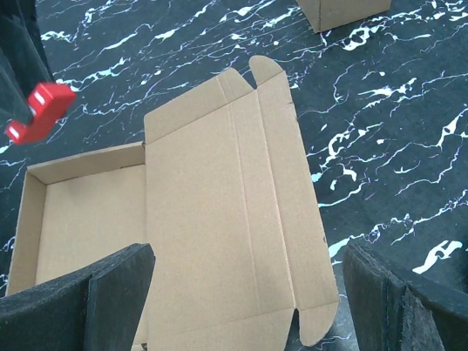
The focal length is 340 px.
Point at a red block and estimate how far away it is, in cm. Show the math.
Position in the image: (38, 111)
Edge pixels: (20, 144), (61, 83)
Span in pixels = sqrt((61 - 20)^2 + (144 - 83)^2) = 73 px
Real span: about 6.1 cm
Distance = focal length * real span / span in pixels = 340 * 6.1 / 73 = 28.4 cm
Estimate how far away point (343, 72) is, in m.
0.388
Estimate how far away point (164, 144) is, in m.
0.333
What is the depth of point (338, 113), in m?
0.366
